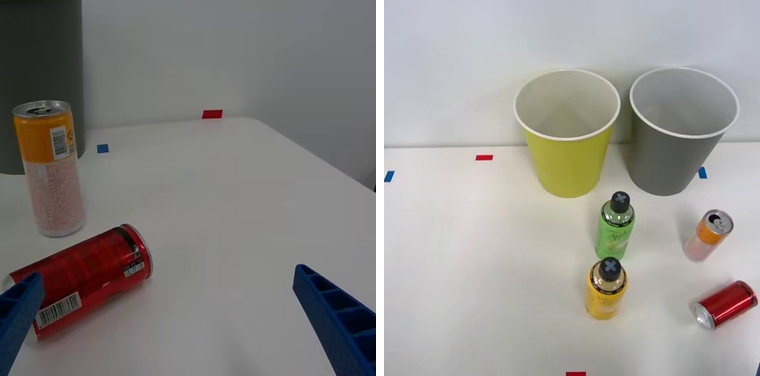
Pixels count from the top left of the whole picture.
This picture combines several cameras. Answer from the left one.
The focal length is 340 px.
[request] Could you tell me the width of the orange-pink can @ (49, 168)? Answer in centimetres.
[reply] 4.9 cm
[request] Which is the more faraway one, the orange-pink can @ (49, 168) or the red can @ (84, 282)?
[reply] The orange-pink can
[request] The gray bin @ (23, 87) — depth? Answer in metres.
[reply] 0.431 m
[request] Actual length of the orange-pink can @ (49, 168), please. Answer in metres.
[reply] 0.139 m
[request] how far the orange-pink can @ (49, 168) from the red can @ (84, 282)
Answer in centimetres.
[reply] 12.4 cm
